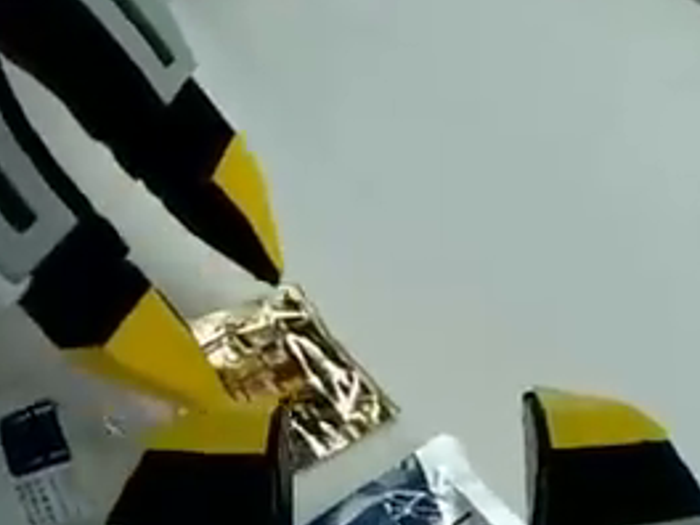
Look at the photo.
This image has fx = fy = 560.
Depth-wise, point column 287, row 245 exceeds point column 120, row 6 by 10.0 cm.
Point column 290, row 38 and point column 518, row 449 are 29.2 cm apart.
Given point column 250, row 128 and point column 271, row 338, the farther one from the lens is point column 250, row 128.
In camera coordinates, point column 669, row 319 has a depth of 23.8 cm.
A straight line from point column 250, row 128 to point column 669, row 319 would be 22.9 cm long.
